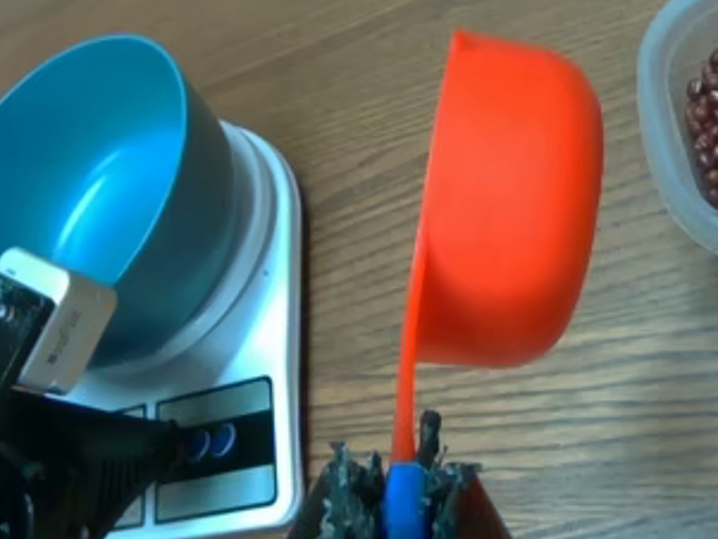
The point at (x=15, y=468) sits 27 centimetres from the camera.
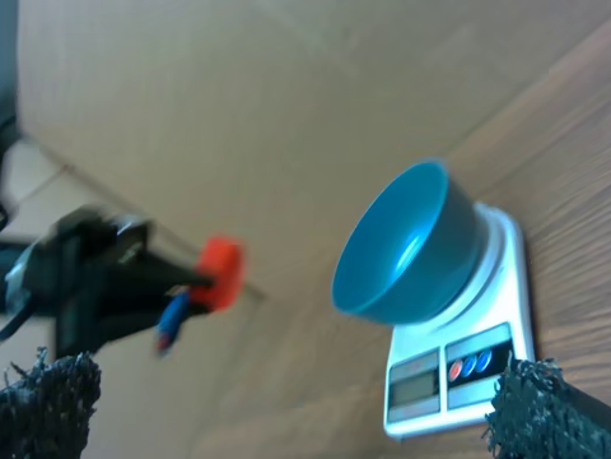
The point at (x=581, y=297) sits 29 centimetres from the camera.
